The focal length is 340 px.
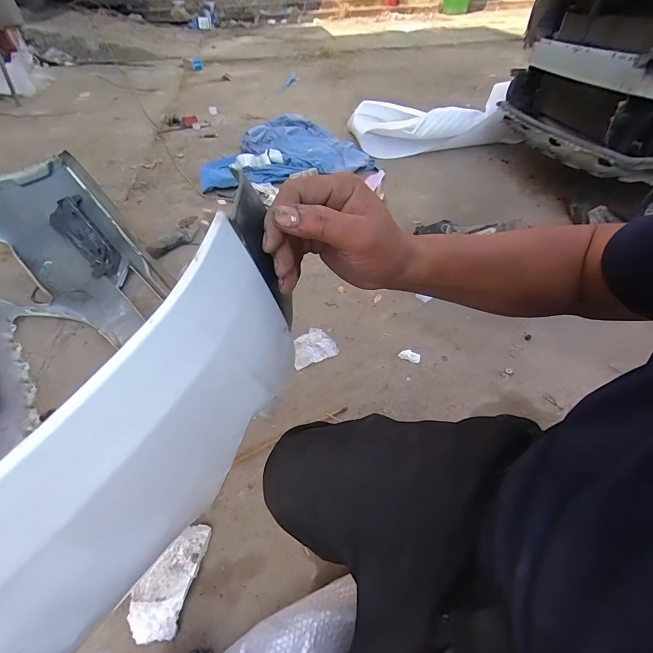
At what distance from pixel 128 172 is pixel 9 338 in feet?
4.758

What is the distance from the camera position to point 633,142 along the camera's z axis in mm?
1282

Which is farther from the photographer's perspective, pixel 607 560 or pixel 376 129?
pixel 376 129

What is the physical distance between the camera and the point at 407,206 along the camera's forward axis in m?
1.568

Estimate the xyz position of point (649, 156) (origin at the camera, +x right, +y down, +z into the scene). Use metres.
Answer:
(1.200, -0.631, 1.247)

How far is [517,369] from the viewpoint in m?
1.022

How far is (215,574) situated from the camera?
70.6cm

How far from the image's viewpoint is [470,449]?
45.7 cm

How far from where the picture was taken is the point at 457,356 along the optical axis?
1064 mm

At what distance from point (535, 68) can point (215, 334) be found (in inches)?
84.02

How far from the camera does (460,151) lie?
213.6 centimetres

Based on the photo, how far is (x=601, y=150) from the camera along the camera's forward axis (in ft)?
4.188

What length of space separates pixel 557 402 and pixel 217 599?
0.970m

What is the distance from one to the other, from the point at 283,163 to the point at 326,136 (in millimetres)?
408

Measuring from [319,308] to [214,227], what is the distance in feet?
3.138

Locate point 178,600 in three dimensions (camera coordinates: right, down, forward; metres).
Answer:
(-0.288, 0.532, 0.652)

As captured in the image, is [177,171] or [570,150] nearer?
[570,150]

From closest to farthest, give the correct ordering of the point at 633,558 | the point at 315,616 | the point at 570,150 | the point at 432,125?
1. the point at 633,558
2. the point at 315,616
3. the point at 570,150
4. the point at 432,125

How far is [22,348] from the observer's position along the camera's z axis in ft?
3.659

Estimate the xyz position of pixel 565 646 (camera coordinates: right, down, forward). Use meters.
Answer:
(0.171, 0.229, 0.240)

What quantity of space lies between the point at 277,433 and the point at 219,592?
1.136 feet

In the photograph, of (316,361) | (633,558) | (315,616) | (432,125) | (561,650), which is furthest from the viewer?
(432,125)

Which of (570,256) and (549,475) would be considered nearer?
(549,475)
